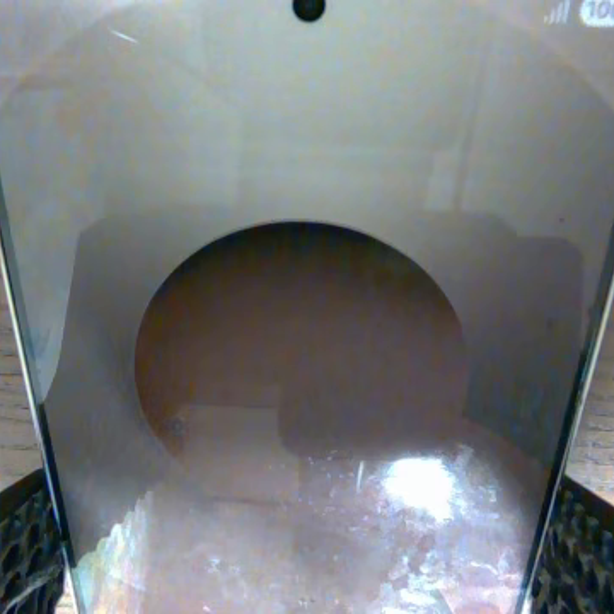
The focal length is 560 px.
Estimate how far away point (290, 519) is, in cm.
8.8
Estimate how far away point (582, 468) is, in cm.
9.2
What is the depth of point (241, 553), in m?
0.090
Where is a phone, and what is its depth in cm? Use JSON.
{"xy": [311, 185], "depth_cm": 6.7}
